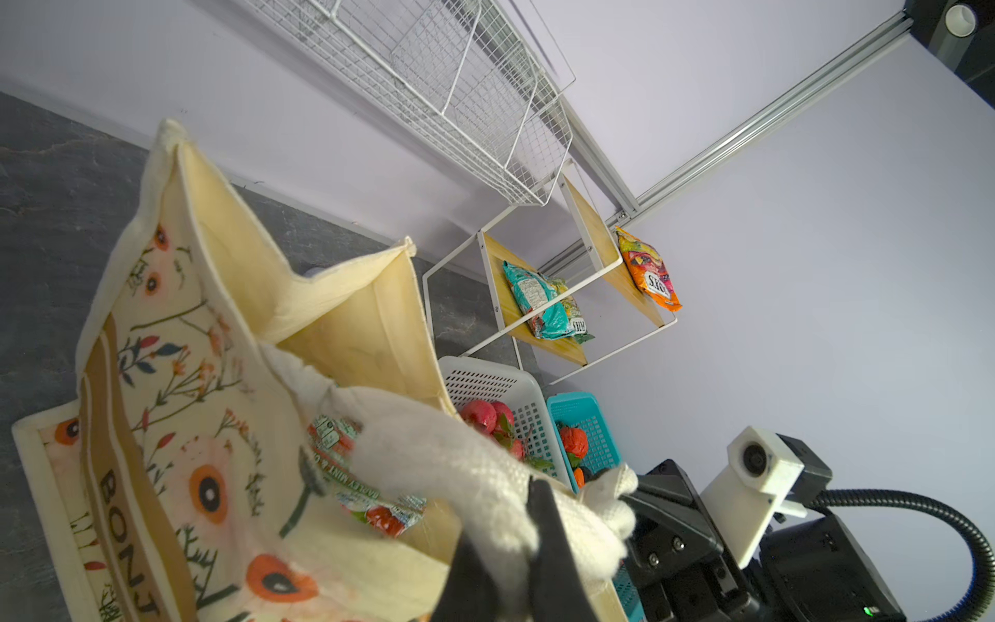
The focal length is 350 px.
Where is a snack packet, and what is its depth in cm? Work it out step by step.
Location: (644, 262)
Edges: (630, 234), (665, 308)
Size in pixels = √((665 - 630)² + (308 - 234)²) = 82 px
True size ≈ 14.6 cm
Depth = focal length × true size / size in pixels = 350 × 14.6 / 82 = 62.3 cm
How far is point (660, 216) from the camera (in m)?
0.878
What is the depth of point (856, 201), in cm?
66.9
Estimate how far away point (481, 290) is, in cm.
88.0
